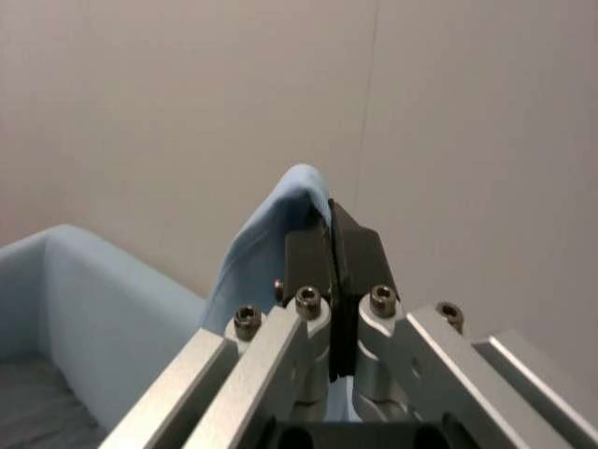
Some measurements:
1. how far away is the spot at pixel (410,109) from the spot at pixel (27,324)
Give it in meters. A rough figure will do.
1.43 m
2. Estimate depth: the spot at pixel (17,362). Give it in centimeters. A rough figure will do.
110 cm
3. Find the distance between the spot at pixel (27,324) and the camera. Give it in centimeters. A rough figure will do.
114 cm
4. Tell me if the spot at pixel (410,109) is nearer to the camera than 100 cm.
Yes
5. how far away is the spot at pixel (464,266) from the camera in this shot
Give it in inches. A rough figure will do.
21 in
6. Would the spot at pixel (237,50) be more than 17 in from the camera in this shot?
Yes
